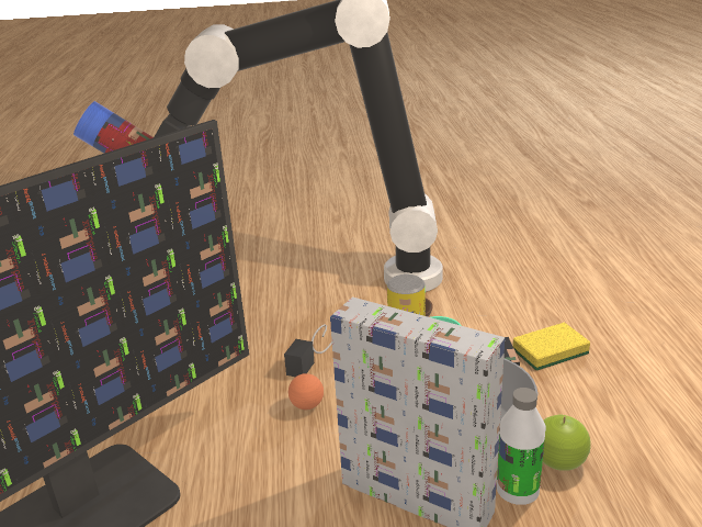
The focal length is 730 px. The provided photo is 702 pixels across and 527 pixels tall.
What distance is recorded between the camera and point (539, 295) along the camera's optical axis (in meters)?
1.44

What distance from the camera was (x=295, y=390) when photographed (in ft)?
3.72

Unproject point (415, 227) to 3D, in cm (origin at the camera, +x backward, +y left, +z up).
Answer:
(-140.8, -12.4, 6.9)

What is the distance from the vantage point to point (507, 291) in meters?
1.46

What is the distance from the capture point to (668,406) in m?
1.13

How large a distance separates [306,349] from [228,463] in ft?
0.81

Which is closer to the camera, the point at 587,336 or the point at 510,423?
the point at 510,423

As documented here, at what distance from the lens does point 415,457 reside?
91.4cm

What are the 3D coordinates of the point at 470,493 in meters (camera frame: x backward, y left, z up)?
(-0.891, -0.146, -0.281)

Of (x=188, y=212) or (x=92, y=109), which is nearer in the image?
(x=188, y=212)

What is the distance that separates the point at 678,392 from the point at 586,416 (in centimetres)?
16.7

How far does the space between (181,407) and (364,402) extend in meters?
0.40

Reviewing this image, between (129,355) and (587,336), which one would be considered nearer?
(129,355)

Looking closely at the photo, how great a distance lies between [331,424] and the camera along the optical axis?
3.704 ft

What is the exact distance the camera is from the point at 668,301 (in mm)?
1395

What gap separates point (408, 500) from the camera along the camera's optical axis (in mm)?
956

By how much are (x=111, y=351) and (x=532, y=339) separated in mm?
700

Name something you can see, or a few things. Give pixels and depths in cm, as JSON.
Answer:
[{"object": "ball", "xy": [305, 391], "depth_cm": 113.1}, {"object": "block", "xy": [298, 358], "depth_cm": 121.9}, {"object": "sponge", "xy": [551, 346], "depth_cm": 123.9}, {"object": "box", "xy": [418, 411], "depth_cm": 87.7}]
